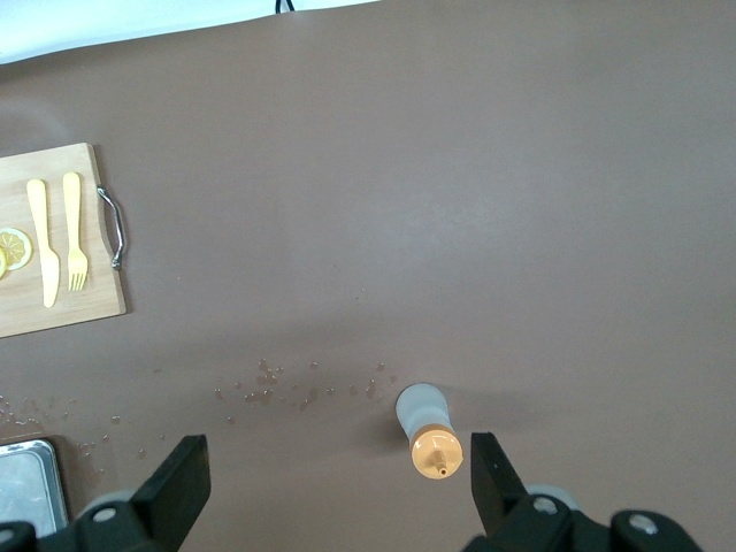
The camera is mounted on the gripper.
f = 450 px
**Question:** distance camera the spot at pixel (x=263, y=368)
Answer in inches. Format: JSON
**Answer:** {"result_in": 24.4}

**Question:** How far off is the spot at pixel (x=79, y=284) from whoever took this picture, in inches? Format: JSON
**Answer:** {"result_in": 23.6}

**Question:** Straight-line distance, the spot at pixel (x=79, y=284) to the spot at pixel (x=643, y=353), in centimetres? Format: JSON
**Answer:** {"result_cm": 78.5}

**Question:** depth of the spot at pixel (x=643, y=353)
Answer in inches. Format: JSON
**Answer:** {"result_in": 24.4}

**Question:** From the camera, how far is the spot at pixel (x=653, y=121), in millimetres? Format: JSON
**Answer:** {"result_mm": 609}

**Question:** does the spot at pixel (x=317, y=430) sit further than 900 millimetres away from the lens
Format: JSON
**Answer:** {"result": false}

